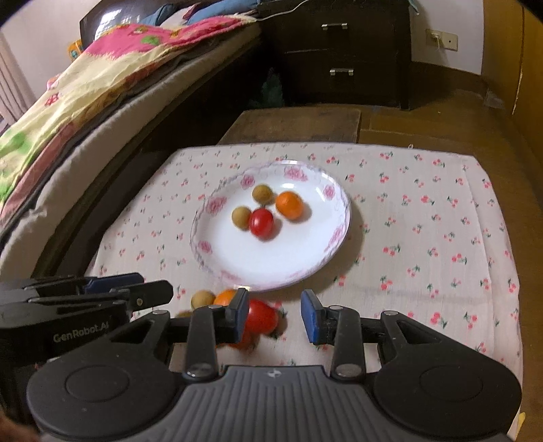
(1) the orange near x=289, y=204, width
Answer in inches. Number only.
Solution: 1.4
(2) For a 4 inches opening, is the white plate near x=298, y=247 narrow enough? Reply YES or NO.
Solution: NO
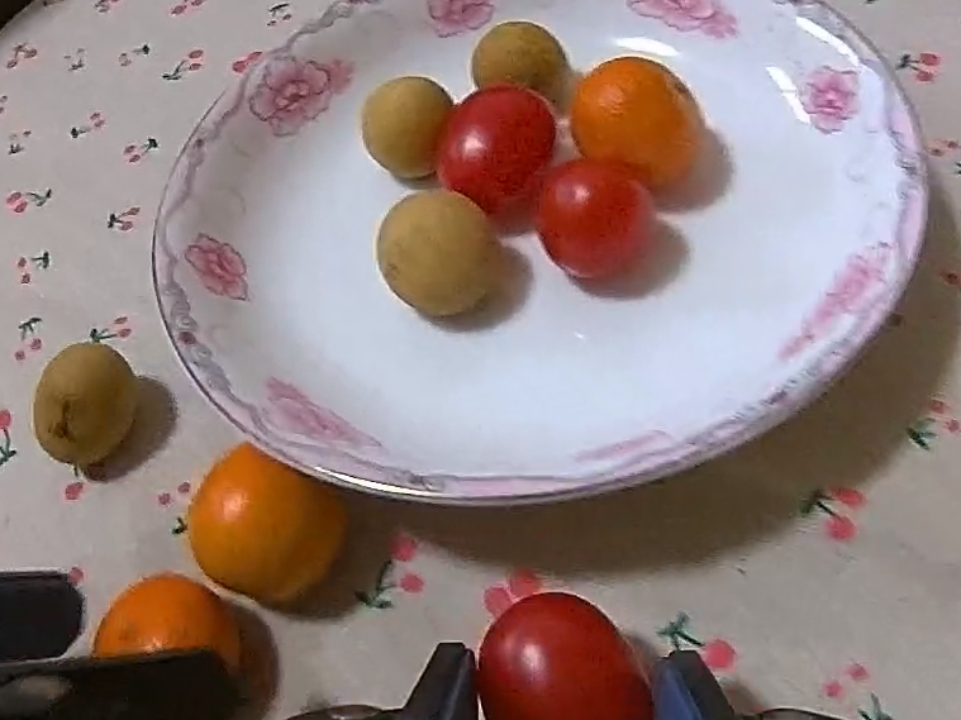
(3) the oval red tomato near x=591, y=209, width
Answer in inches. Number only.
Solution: 1.1
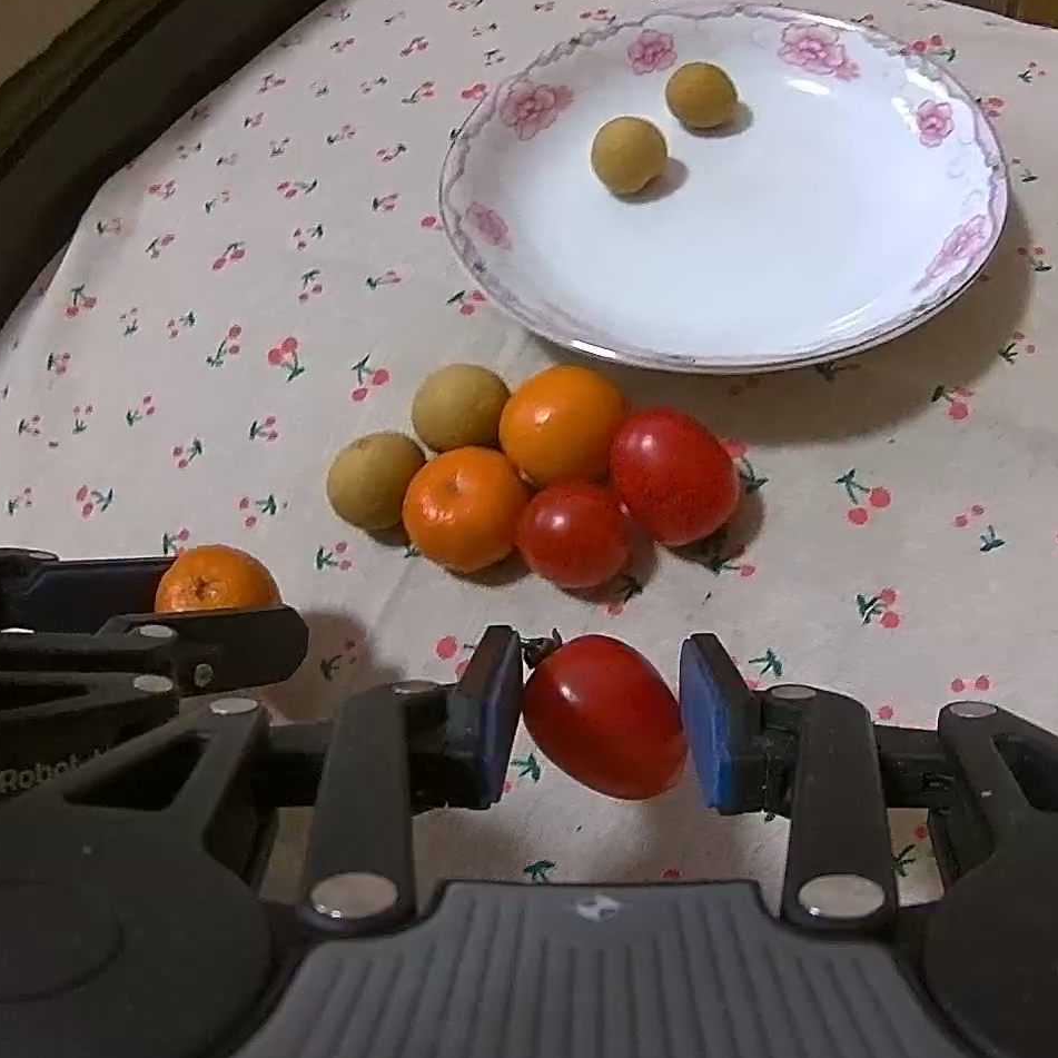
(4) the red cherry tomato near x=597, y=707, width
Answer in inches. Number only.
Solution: 1.2
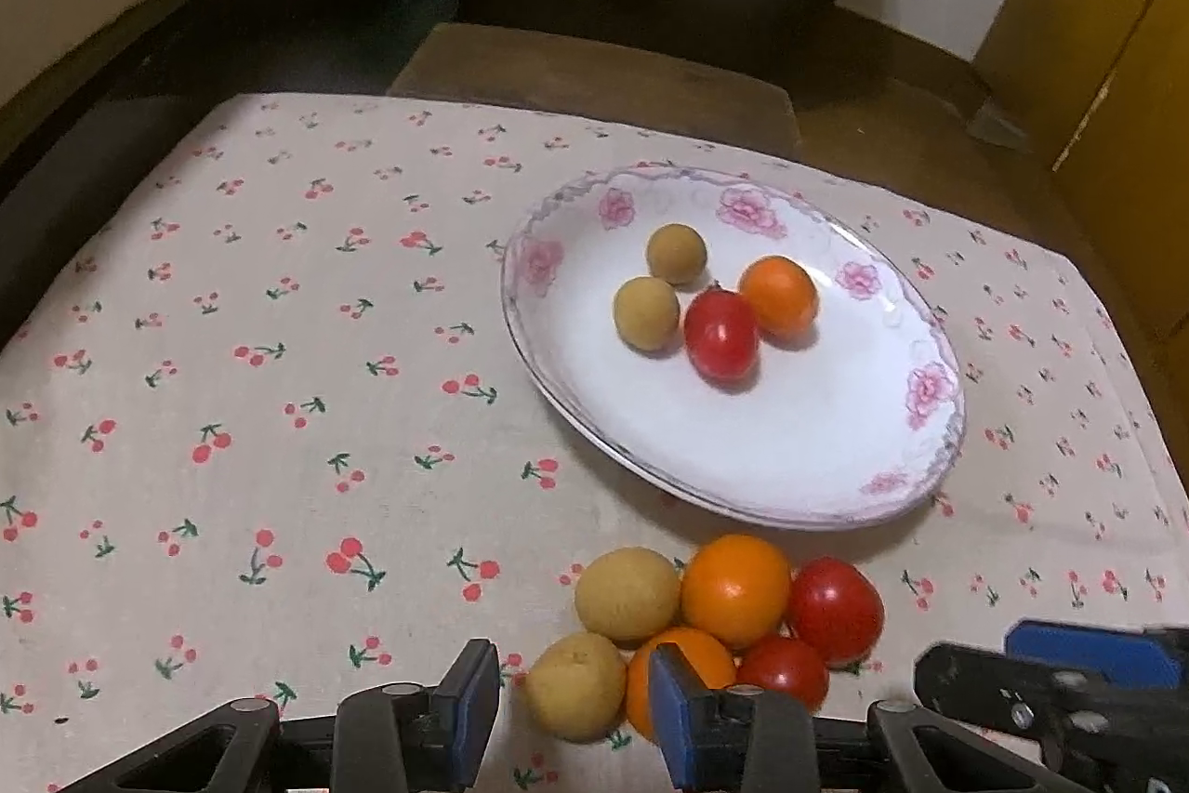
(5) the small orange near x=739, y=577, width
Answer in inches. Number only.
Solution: 1.3
